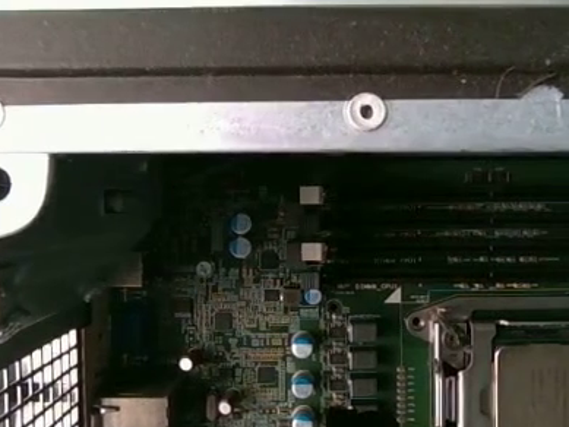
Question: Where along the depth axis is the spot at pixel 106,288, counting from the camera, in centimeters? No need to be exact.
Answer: 21

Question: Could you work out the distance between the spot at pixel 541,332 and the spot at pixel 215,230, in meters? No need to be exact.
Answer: 0.13

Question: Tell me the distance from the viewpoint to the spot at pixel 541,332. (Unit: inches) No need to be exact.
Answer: 9

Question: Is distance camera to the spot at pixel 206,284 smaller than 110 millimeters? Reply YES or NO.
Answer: NO

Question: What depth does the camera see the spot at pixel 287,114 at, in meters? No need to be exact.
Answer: 0.07

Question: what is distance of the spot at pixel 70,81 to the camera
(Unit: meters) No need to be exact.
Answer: 0.08

